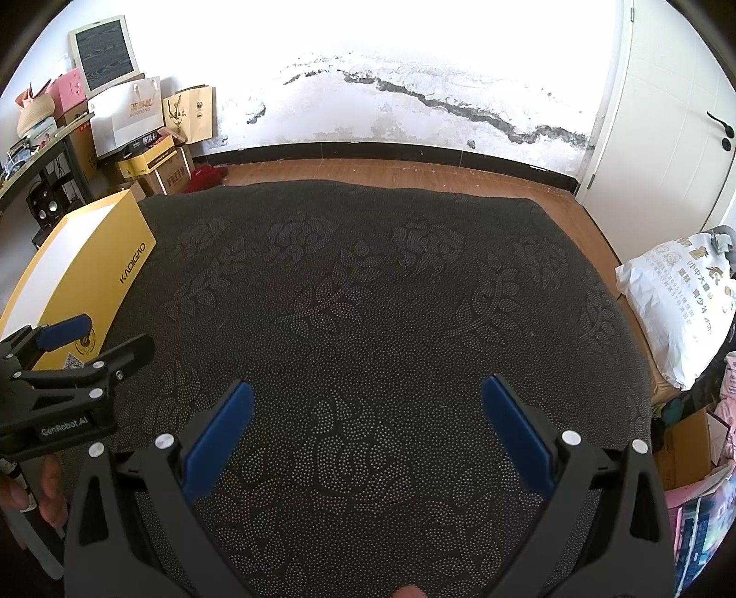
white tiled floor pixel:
No white tiled floor visible
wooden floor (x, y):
[391, 169]
